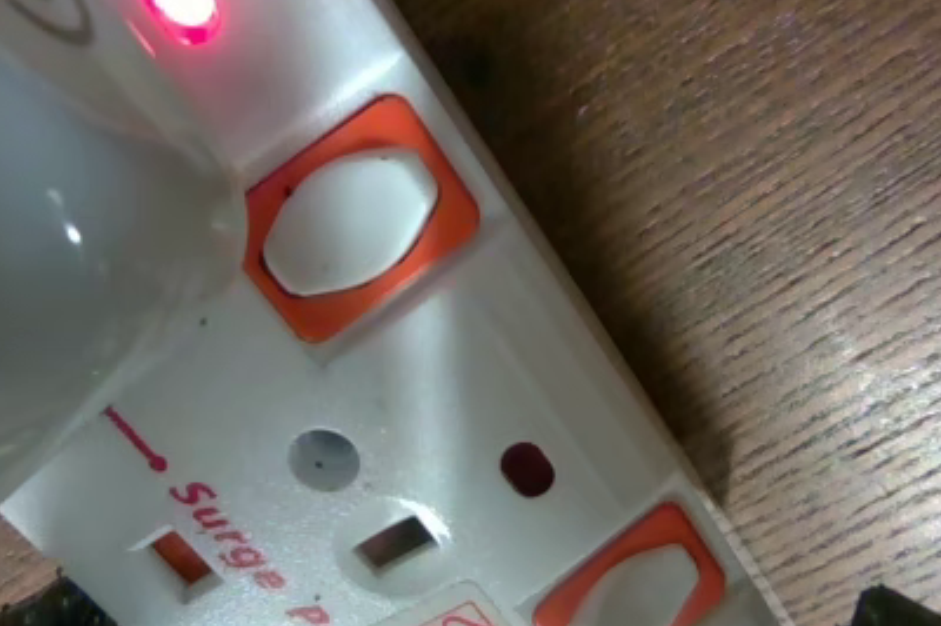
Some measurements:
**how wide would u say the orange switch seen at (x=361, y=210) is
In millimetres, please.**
That'd be about 22 mm.

